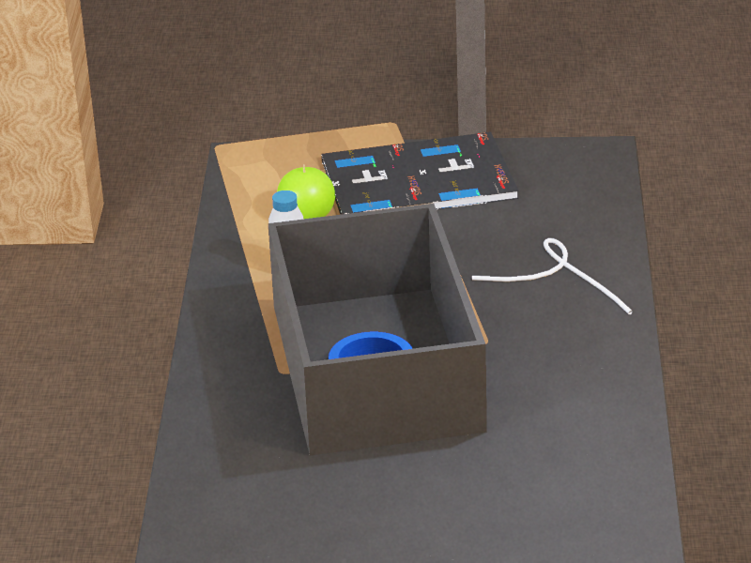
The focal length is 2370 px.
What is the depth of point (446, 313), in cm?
278.2
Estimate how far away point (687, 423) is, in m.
3.898
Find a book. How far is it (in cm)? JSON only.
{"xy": [421, 174], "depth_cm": 309.5}
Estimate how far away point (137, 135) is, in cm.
476.5
